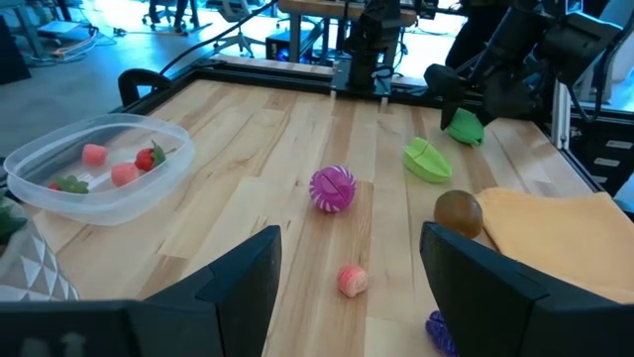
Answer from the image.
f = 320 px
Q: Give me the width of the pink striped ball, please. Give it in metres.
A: 0.053
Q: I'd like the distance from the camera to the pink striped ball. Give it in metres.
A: 0.368
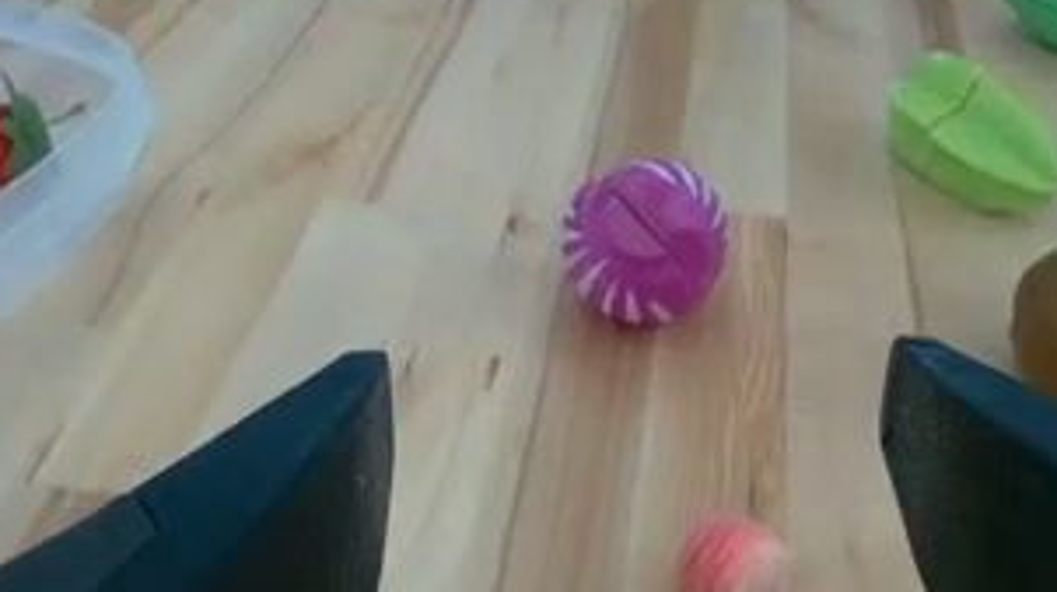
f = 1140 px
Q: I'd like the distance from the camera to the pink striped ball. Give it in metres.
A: 0.364
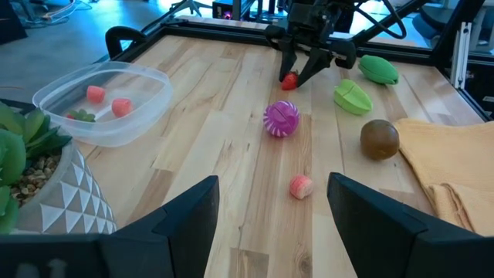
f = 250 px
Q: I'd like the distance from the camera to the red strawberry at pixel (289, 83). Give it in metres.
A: 0.493
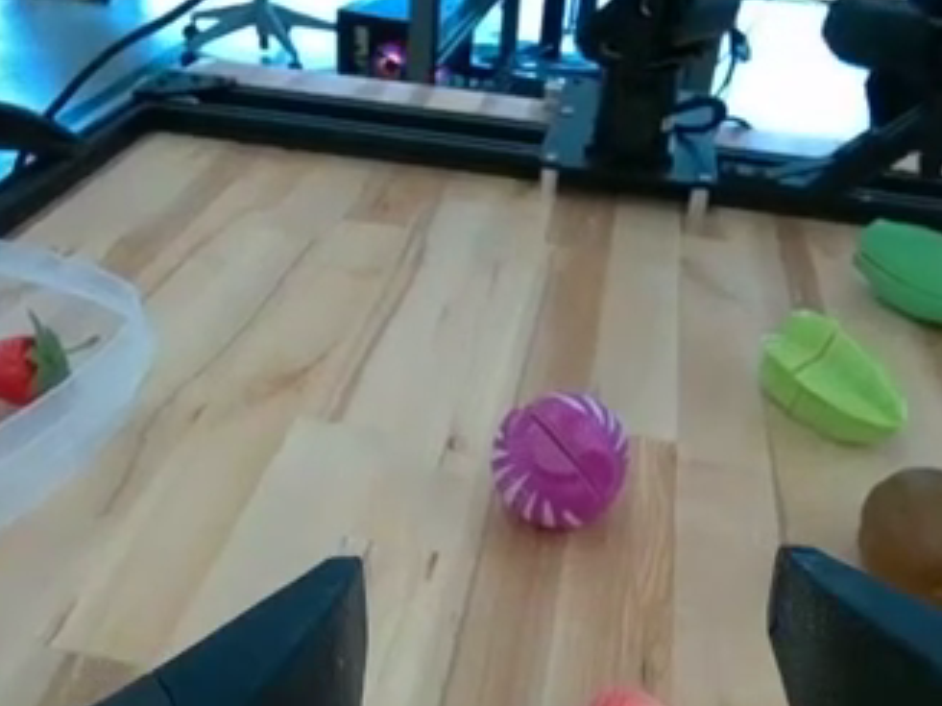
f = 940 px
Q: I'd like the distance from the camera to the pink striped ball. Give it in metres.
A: 0.364
